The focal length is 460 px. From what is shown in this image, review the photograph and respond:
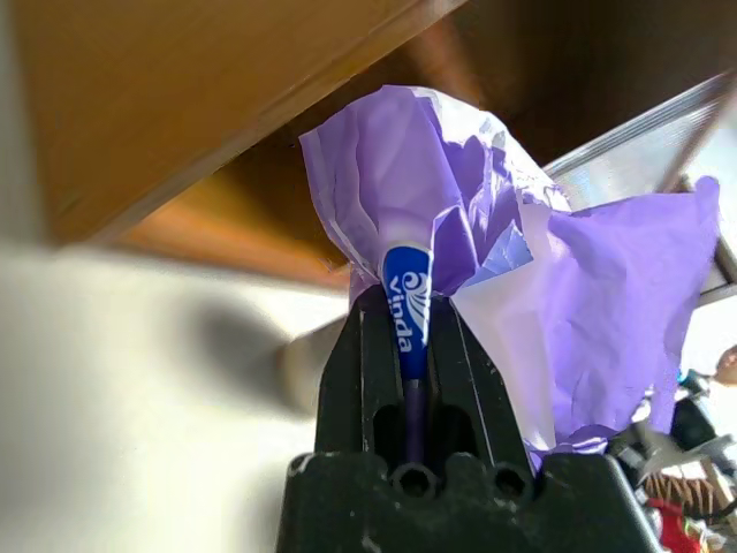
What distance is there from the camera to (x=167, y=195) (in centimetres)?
17.3

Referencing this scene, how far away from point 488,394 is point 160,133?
5.90 inches

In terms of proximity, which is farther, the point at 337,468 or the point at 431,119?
the point at 431,119

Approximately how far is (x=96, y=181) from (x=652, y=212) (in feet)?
0.632

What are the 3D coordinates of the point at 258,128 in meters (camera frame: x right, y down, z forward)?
(-0.037, -0.051, 0.155)

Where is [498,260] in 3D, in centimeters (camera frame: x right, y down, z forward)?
(3.3, -0.4, 11.4)

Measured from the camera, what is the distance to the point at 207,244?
238mm

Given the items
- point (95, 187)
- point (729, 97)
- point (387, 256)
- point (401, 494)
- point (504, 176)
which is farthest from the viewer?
point (729, 97)

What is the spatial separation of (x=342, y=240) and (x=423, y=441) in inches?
2.12

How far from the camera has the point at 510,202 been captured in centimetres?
12.2

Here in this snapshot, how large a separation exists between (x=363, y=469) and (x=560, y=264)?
0.093 m

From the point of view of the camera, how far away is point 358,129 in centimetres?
11.3

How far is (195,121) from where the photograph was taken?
160 mm

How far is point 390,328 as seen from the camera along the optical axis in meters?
0.085

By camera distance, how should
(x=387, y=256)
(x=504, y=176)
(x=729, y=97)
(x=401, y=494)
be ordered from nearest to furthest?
1. (x=401, y=494)
2. (x=387, y=256)
3. (x=504, y=176)
4. (x=729, y=97)

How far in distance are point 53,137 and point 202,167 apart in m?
0.068

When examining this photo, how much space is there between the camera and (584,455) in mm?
63

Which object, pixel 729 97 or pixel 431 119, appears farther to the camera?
pixel 729 97

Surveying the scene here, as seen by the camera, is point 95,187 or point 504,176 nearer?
point 504,176

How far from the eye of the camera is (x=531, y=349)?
0.358 feet

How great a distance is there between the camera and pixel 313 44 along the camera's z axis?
145mm

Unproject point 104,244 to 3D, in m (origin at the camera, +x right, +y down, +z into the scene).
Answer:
(-0.105, -0.013, 0.181)

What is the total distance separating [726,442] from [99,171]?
0.487 metres
